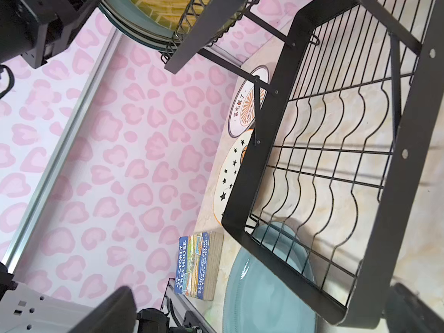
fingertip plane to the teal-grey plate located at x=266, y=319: 17.5 centimetres
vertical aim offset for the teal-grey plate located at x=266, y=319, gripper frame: down 29.0 centimetres
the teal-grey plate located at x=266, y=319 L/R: right
